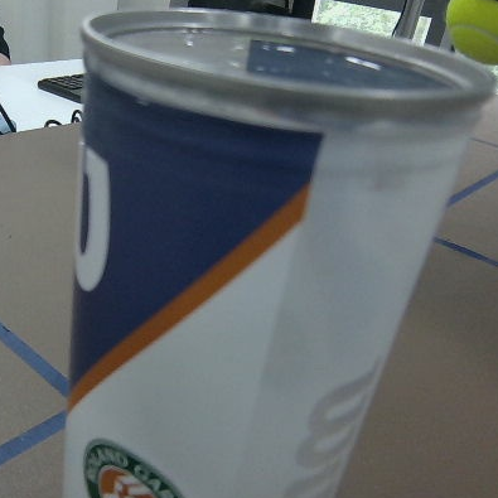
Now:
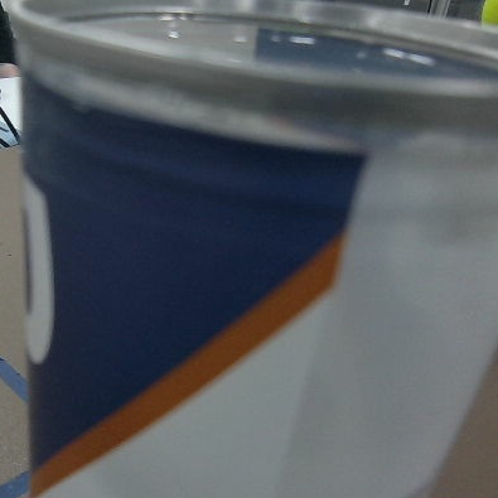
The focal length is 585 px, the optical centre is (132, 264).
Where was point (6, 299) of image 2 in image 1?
[9, 277]
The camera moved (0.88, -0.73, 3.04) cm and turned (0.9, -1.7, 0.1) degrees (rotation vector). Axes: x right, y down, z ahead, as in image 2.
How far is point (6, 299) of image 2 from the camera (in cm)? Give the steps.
In image 1: (9, 277)
Lens distortion: small
Corrected for the turn = (9, 277) rotated by (-0.9, 1.7, -0.1) degrees = (27, 286)
Shift in x = 27 - 6 = 21 px
Pixels from centre = 27 - 132 = -105 px
Depth = (focal length * move right - pixels from centre * move ahead) / shift = (585 * 0.88 - (-105) * 3.04) / 21 = (514.8 - (-319.2)) / 21 = 834 / 21 = 39.7 cm
